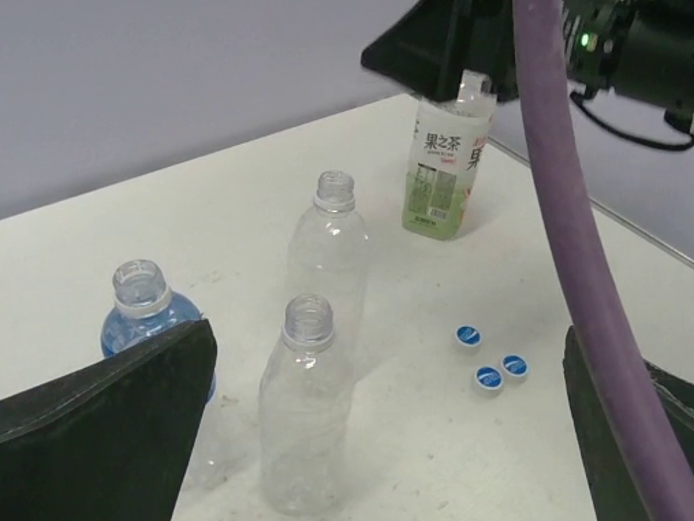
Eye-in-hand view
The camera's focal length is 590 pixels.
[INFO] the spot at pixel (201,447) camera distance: 19.8 in
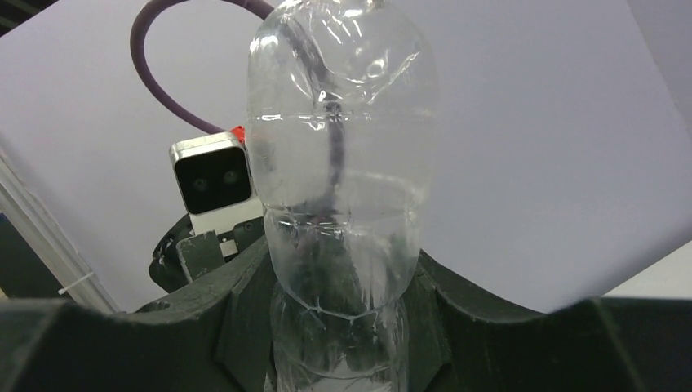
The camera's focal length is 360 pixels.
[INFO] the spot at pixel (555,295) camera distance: 25.8 in
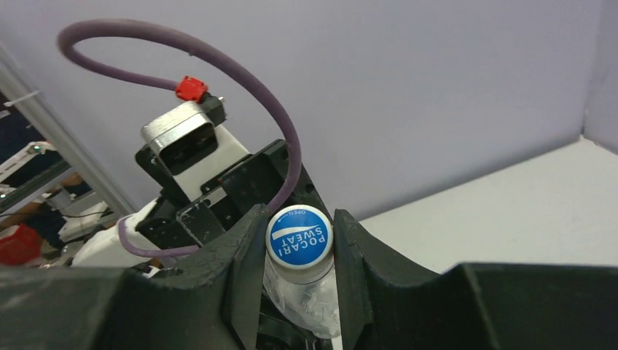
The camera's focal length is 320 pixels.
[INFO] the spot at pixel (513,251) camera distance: 23.1 in
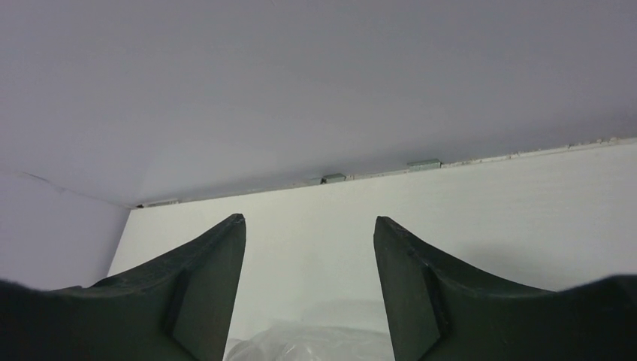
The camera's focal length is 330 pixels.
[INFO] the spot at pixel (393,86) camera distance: 6.3 in
